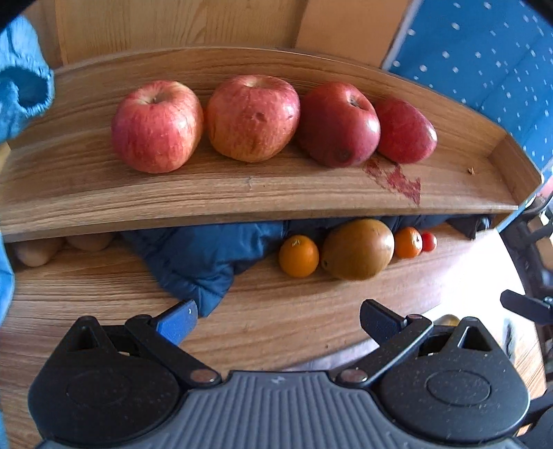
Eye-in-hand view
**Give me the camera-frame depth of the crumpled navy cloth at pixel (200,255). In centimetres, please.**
Somewhere near 17.3 cm.

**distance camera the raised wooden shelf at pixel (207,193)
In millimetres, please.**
163 mm or so.

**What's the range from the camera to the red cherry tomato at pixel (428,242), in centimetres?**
25.6 cm or so.

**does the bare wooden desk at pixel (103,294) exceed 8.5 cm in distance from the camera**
yes

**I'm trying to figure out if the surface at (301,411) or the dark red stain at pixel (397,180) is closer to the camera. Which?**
That's the surface at (301,411).

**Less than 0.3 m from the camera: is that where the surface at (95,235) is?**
yes

